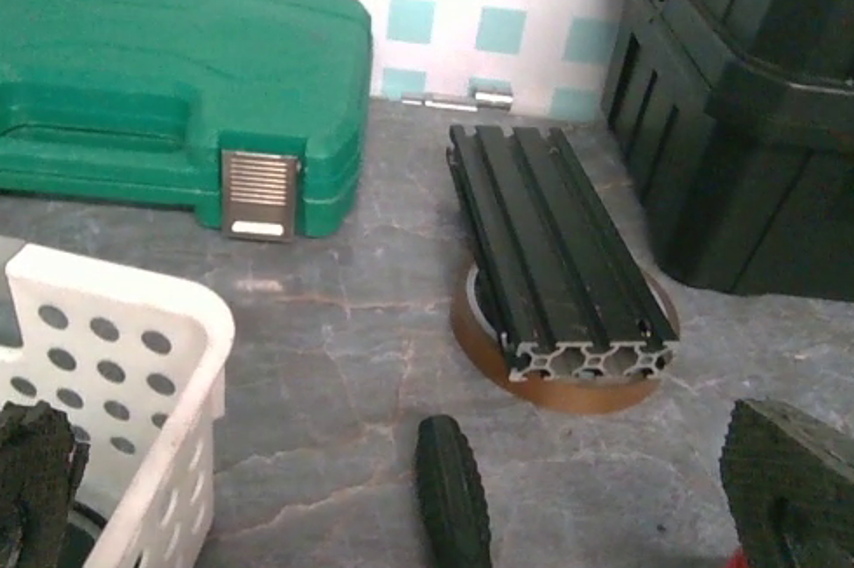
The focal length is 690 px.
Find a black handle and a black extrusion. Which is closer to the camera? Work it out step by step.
Black handle: at (448, 481), depth ≈ 21.0 cm
Black extrusion: at (579, 316), depth ≈ 24.9 cm
Comparison: 21.0 < 24.9
Closer: black handle
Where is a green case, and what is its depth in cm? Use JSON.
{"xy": [40, 77], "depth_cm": 30.3}
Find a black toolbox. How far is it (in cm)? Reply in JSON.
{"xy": [785, 28], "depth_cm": 24.5}
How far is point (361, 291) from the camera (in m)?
0.295
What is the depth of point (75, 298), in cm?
16.7
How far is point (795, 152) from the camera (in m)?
0.263
